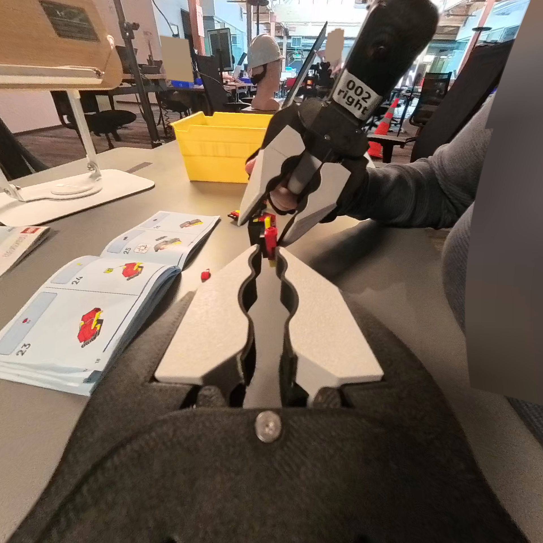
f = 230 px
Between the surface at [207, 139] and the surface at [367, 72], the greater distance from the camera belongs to the surface at [207, 139].
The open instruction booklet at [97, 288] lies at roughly 21 cm from the camera.
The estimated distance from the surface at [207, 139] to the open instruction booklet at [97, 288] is 34 cm.
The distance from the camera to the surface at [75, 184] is 42 cm.
